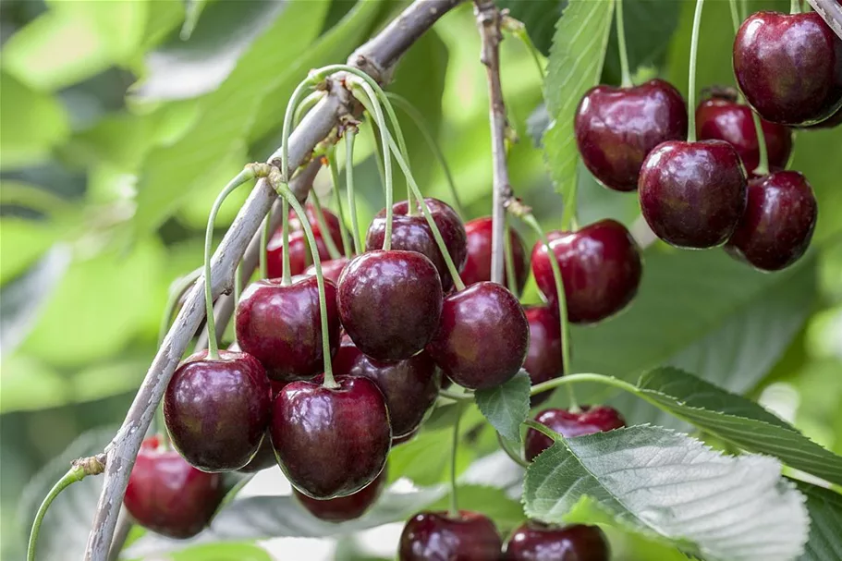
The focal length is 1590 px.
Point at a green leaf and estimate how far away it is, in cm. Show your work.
Pixel: (506, 405)
Edge pixels: (499, 432), (521, 369)
Apparent size = sqrt((521 - 499)^2 + (432 - 369)^2) = 67 px
Actual size ≈ 1.5 cm
Depth = focal length * actual size / apparent size = 1590 * 1.5 / 67 = 35.6 cm
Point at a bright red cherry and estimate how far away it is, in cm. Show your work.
Pixel: (217, 409)
Edge pixels: (209, 470), (225, 350)
Apparent size = sqrt((225 - 209)^2 + (470 - 350)^2) = 121 px
Actual size ≈ 2.5 cm
Depth = focal length * actual size / apparent size = 1590 * 2.5 / 121 = 32.9 cm
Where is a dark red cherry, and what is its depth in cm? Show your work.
Pixel: (331, 435)
Edge pixels: (287, 478), (379, 389)
Apparent size = sqrt((379 - 287)^2 + (478 - 389)^2) = 128 px
Actual size ≈ 2.6 cm
Depth = focal length * actual size / apparent size = 1590 * 2.6 / 128 = 32.3 cm
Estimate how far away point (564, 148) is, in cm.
40.1
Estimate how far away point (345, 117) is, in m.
0.356
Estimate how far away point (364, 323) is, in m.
0.329
